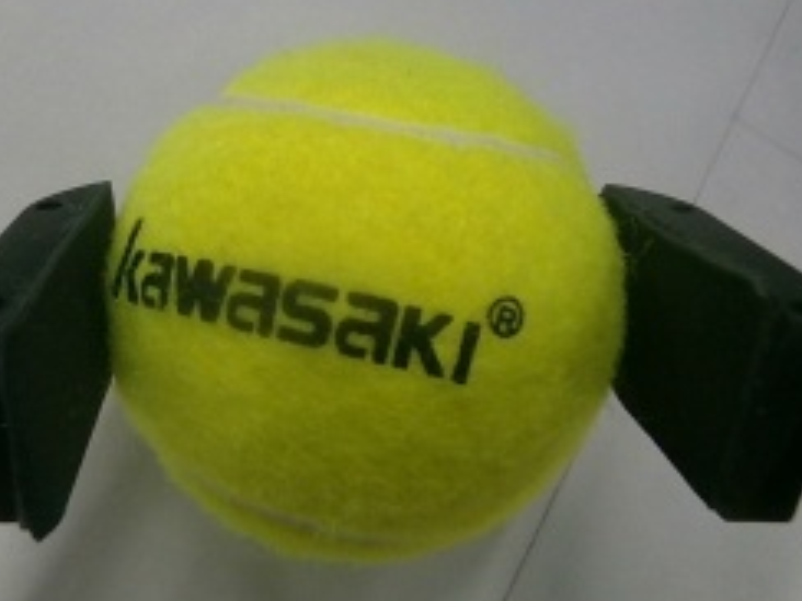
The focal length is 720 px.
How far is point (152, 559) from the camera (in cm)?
11.2
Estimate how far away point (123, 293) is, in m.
0.090
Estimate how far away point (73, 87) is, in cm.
13.8
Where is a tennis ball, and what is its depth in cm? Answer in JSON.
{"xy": [363, 274], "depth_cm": 7.8}
